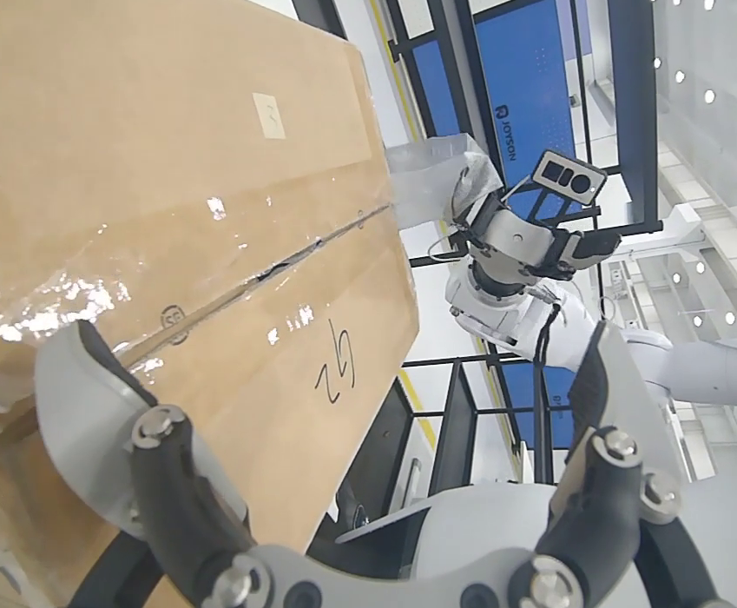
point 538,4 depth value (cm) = 227
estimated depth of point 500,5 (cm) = 233
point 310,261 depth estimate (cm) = 22
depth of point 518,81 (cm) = 251
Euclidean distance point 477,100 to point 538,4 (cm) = 181
